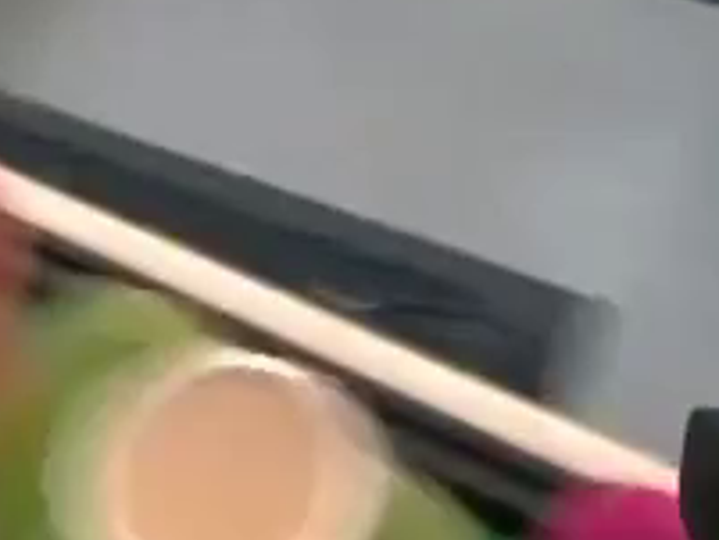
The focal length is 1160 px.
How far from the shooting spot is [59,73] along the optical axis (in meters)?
1.642

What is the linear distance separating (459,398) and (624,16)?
150.6cm

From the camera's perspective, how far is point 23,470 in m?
0.325

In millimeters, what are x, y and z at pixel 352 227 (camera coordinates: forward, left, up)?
(763, 7, 28)

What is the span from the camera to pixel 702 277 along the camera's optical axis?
1470 millimetres

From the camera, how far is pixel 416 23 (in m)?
1.732

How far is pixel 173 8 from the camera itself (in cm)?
173.0

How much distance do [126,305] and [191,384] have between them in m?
0.085

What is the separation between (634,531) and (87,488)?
13.4 cm

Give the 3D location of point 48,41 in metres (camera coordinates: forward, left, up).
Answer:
(1.682, 0.465, 0.341)

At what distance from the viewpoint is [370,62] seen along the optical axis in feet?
5.497

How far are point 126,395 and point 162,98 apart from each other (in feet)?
4.675

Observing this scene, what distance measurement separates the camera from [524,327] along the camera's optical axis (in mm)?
713

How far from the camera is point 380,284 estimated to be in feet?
2.391

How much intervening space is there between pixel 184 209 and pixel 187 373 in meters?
0.527

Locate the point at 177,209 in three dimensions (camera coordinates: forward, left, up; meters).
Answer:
(0.758, 0.122, 0.040)

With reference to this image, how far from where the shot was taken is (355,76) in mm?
1660
